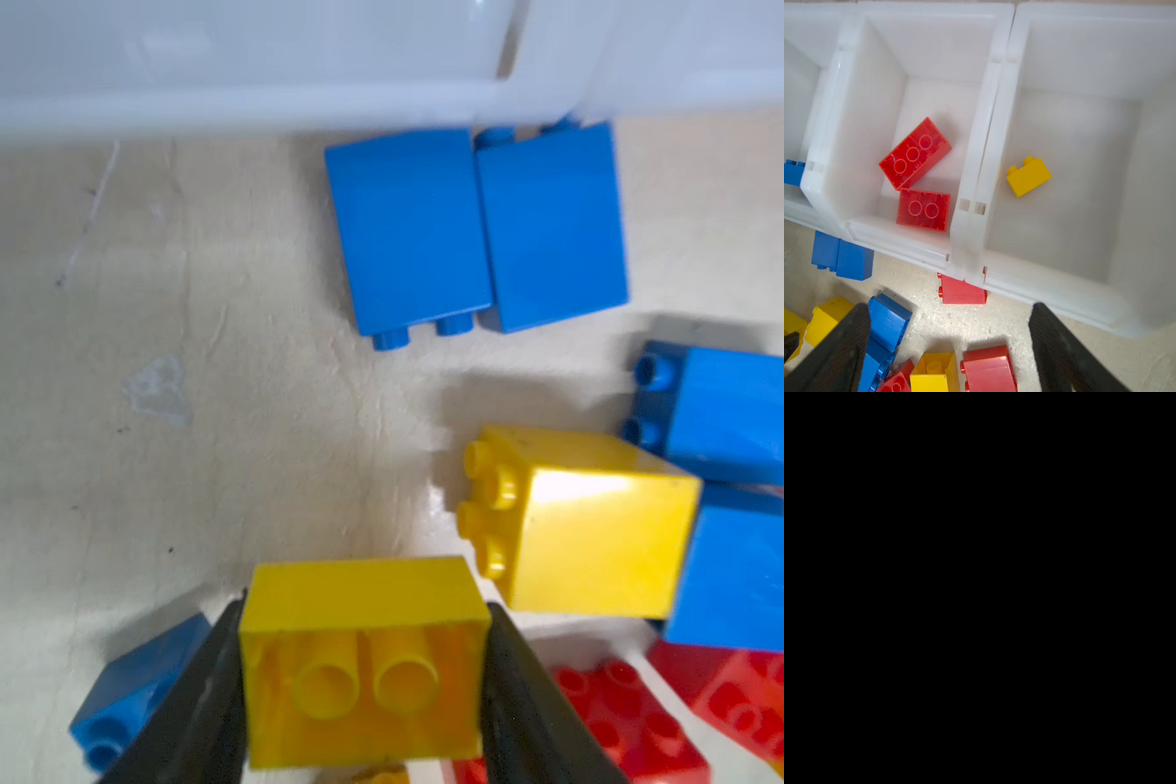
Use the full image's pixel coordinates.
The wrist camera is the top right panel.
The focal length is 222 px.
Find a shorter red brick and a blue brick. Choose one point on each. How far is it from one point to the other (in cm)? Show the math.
Shorter red brick: pixel (923, 210), depth ≈ 20.1 cm
Blue brick: pixel (789, 173), depth ≈ 23.1 cm
Gap in the image plane ≈ 14.7 cm
Depth gap = 23.1 - 20.1 = 3.0 cm
Total distance = sqrt(gap in the image plane^2 + depth gap^2) = sqrt(14.7^2 + 3.0^2) = 15.0 cm
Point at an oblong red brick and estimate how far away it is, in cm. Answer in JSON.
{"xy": [915, 153], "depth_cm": 20.9}
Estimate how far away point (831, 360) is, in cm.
6.6
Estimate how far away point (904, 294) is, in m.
0.225
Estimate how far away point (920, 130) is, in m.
0.206
